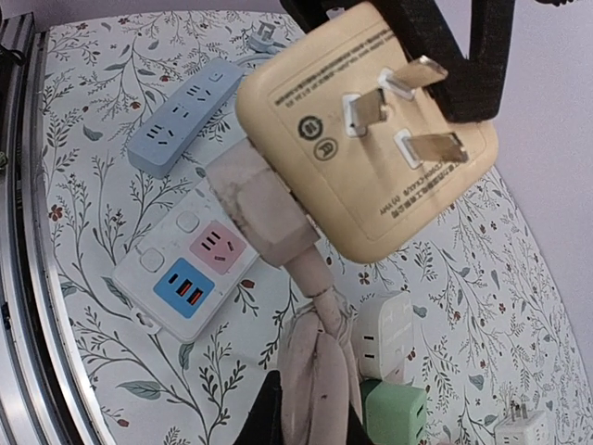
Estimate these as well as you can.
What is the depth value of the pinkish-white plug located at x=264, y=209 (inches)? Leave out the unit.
2.8
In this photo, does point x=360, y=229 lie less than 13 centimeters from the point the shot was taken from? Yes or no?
yes
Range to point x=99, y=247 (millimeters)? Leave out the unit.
225
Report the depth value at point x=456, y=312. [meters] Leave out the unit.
0.341
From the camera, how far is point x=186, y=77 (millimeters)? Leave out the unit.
341
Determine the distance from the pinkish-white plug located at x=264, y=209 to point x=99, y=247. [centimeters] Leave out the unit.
22.1
